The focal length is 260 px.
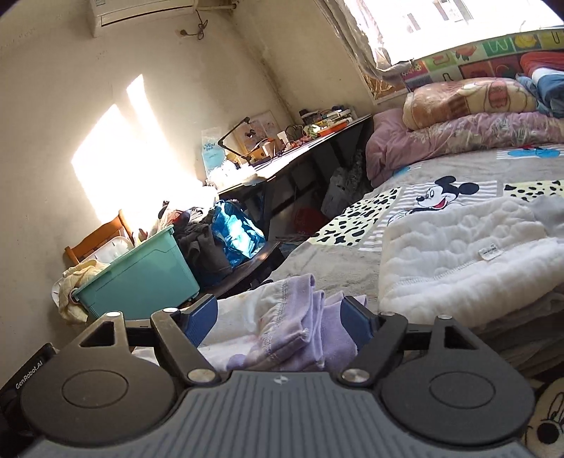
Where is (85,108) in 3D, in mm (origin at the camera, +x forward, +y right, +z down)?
(1027, -1073, -716)

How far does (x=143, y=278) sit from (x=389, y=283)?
2.879ft

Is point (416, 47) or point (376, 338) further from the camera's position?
point (416, 47)

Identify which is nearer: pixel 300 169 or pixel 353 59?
pixel 353 59

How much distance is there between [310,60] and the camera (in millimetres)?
1420

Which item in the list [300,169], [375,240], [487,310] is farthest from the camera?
[300,169]

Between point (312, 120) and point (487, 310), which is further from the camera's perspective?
point (312, 120)

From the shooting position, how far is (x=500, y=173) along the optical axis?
0.48m

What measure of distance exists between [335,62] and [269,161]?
0.80 meters

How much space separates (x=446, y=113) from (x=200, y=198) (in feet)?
3.55

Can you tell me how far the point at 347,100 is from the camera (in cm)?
144.6

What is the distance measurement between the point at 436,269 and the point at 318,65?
167.1 cm

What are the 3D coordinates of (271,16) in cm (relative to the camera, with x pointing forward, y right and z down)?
(133.8, -5.1, -153.5)

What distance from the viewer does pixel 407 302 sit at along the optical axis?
175 mm

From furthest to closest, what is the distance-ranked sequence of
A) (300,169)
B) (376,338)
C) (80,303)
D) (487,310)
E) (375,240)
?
(300,169), (80,303), (375,240), (487,310), (376,338)

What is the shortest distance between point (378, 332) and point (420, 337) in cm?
1.7

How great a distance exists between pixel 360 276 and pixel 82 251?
1.26 metres

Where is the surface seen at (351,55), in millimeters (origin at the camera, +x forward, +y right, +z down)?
(1115, 385, -969)

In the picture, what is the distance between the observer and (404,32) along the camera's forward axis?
920mm

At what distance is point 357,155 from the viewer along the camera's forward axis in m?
1.40

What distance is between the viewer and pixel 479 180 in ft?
1.70

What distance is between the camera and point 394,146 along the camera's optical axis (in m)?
0.96

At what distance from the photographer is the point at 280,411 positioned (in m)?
0.04
